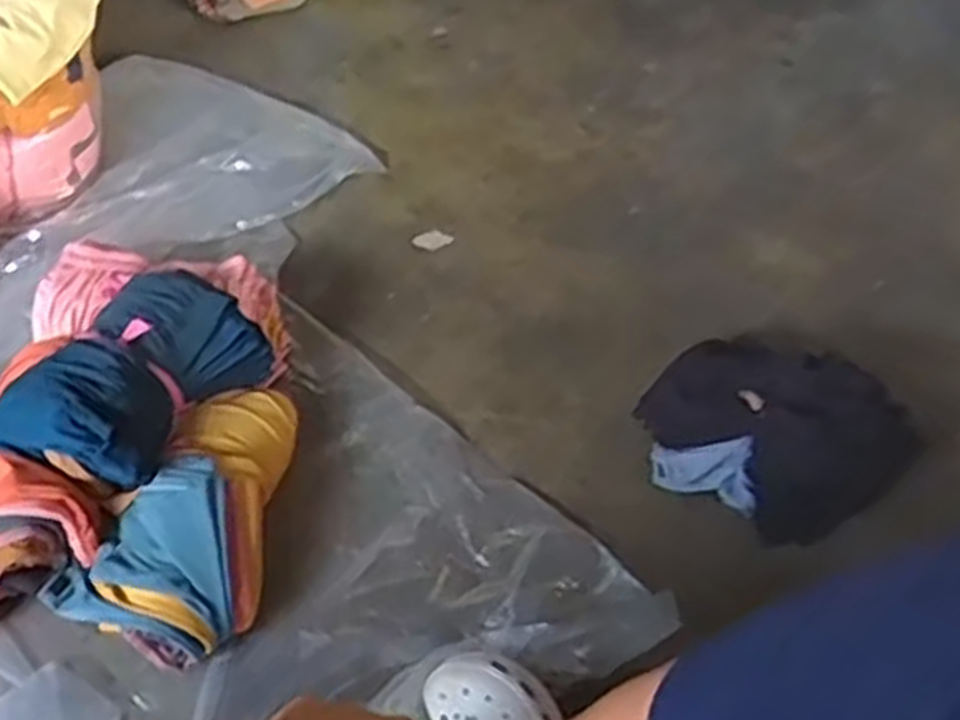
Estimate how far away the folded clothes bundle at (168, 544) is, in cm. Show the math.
Endpoints: (288, 394), (99, 629)
True size ≈ 34.5 cm
Size in the image = sqrt((288 - 99)^2 + (629 - 394)^2) = 302 px
Focal length ≈ 1030 px
Depth = focal length * true size / size in the image = 1030 * 34.5 / 302 = 117.7 cm
